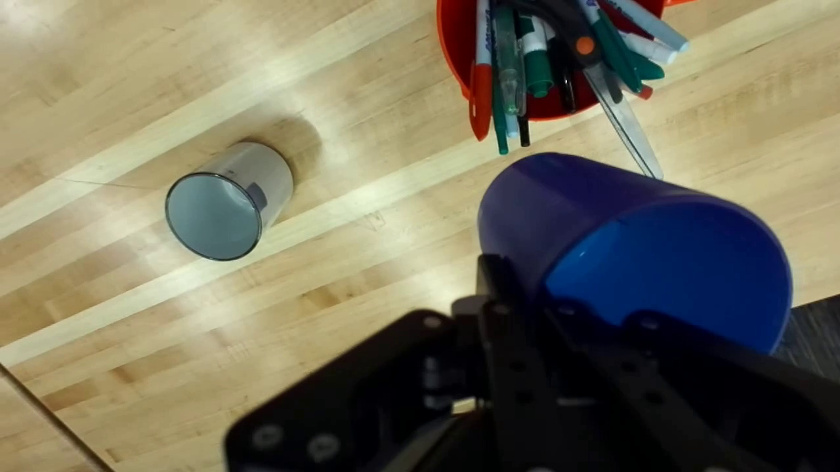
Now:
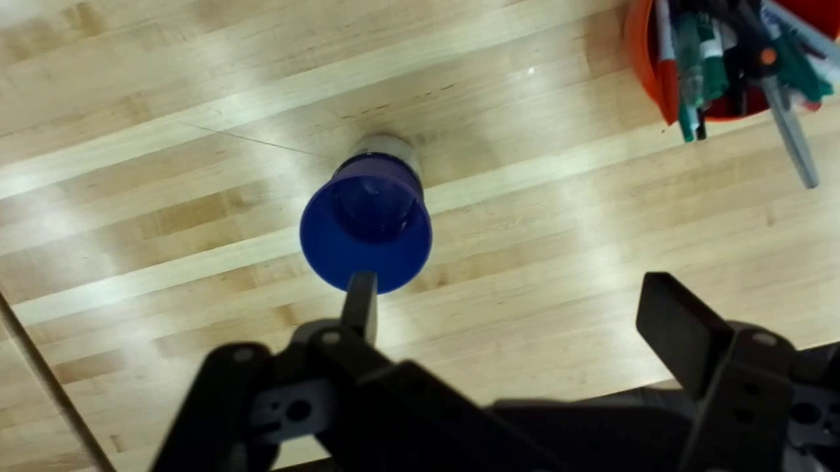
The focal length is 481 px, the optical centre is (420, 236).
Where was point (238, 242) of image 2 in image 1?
[155, 279]
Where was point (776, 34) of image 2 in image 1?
[594, 17]
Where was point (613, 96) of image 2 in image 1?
hidden
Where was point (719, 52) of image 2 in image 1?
[541, 45]
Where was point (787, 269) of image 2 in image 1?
hidden
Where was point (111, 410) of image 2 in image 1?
[99, 428]
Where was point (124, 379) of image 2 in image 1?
[101, 403]
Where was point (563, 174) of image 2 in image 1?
[440, 179]
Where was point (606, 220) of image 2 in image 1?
hidden
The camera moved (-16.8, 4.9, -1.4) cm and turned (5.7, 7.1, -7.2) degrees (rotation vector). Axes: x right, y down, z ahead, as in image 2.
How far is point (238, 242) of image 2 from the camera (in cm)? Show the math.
In image 1: (155, 279)
Lens distortion: small
With the camera's turn undone = (155, 279) rotated by (-5.7, -7.1, 7.2) degrees = (61, 292)
Shift in x = 61 - 238 = -177 px
Pixels from centre = 61 - 420 = -359 px
Depth = (focal length * move right - pixels from centre * move ahead) / shift = (481 * (-16.8) - (-359) * (-1.4)) / (-177) = (-8080.8 - 502.6) / (-177) = -8583.4 / (-177) = 48.5 cm
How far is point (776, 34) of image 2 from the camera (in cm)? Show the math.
In image 1: (594, 17)
Lens distortion: small
With the camera's turn undone = (594, 17) rotated by (-5.7, -7.1, 7.2) degrees = (545, 97)
Shift in x = 545 - 776 = -231 px
Pixels from centre = 545 - 420 = 125 px
Depth = (focal length * move right - pixels from centre * move ahead) / shift = (481 * (-16.8) - 125 * (-1.4)) / (-231) = (-8080.8 - (-175)) / (-231) = -7905.8 / (-231) = 34.2 cm
